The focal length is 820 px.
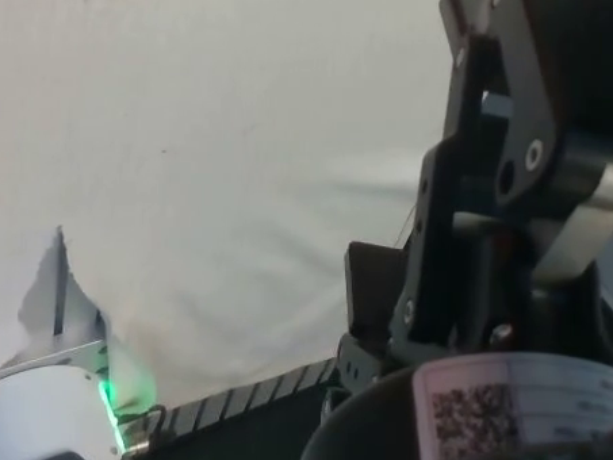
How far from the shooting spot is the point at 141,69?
0.573 m

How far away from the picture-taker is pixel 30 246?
2.160 ft

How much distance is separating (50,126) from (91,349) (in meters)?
0.292

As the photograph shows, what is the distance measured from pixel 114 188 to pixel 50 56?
5.88 inches

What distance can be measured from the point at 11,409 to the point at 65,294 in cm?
11.4

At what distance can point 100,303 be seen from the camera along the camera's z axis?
75.5 cm

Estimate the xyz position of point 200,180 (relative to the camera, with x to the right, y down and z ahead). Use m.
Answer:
(-0.089, -0.042, 0.699)

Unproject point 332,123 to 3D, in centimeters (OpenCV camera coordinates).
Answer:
(2.3, -9.4, 72.7)

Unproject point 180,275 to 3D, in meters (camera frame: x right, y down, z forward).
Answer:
(-0.122, 0.044, 0.799)

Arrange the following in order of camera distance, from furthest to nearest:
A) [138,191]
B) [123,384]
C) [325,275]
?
[325,275] > [123,384] > [138,191]

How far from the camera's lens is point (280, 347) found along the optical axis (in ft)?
3.428

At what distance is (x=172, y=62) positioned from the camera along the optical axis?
0.581 m

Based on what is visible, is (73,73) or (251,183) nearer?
(73,73)

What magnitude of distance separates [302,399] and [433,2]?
71.8 cm

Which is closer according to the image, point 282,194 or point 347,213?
point 282,194

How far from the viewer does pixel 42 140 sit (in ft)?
1.895

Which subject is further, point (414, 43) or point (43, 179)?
point (414, 43)

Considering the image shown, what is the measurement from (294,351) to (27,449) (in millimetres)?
413

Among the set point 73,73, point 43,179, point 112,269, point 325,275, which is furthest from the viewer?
point 325,275

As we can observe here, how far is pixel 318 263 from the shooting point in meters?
0.918

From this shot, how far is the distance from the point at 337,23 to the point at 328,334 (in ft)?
1.783

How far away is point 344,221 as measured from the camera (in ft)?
2.869

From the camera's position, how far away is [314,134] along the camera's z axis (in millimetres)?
728
